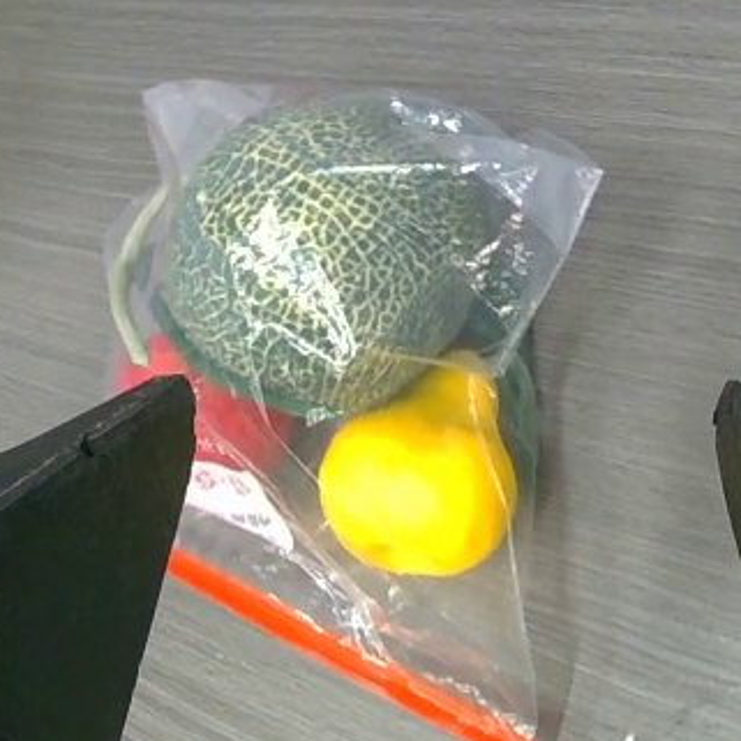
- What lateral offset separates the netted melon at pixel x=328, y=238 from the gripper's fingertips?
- Left by 42 millimetres.
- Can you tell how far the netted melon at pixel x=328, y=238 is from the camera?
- 290 millimetres.
